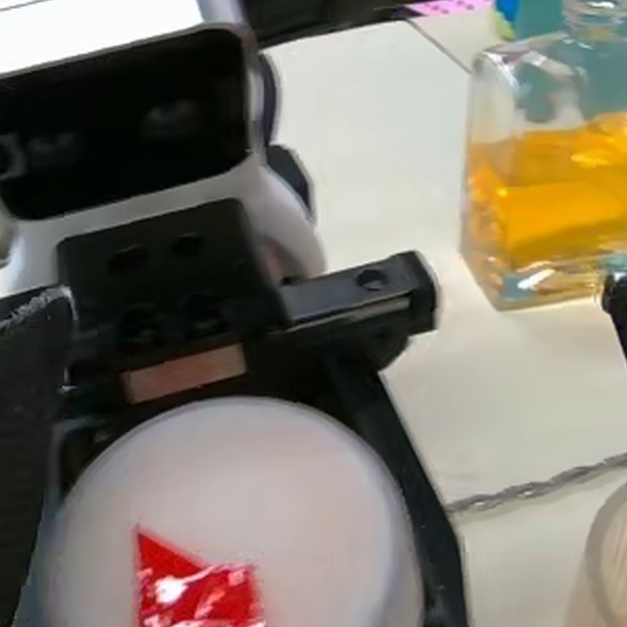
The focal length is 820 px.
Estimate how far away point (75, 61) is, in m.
0.10
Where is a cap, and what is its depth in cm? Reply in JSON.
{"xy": [212, 586], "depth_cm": 8.1}
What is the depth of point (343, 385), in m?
0.13
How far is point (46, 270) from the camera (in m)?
0.14
